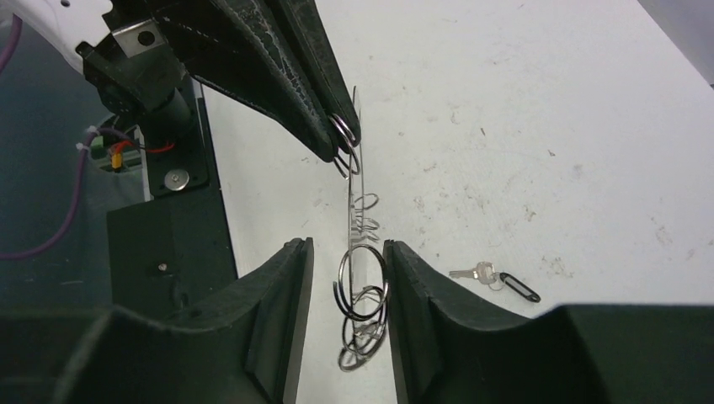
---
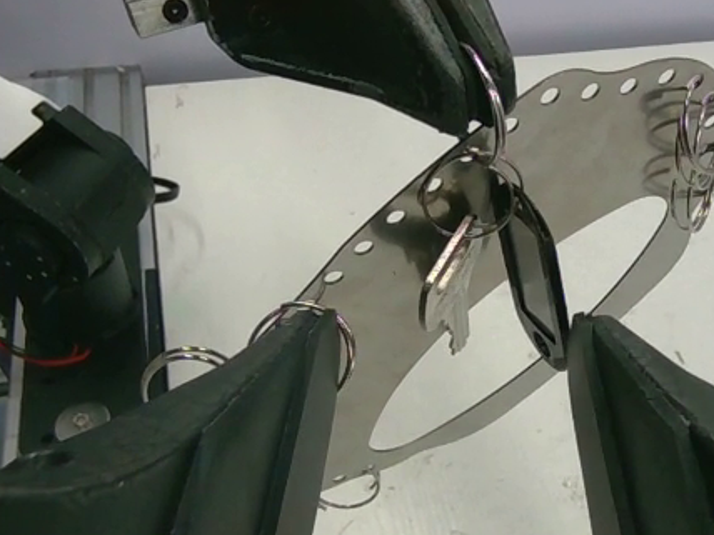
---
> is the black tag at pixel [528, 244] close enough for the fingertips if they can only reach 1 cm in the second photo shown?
No.
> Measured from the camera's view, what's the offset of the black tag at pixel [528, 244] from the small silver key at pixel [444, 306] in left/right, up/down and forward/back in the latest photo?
Right: 1.7 cm, up: 1.3 cm, back: 1.2 cm.
